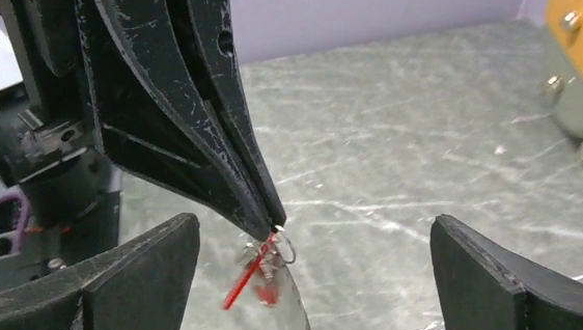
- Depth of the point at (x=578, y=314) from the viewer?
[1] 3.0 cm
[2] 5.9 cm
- 2
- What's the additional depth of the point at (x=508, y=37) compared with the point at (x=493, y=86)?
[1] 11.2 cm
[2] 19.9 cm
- 1
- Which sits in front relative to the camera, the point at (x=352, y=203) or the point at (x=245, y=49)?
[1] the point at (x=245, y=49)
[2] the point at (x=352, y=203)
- 2
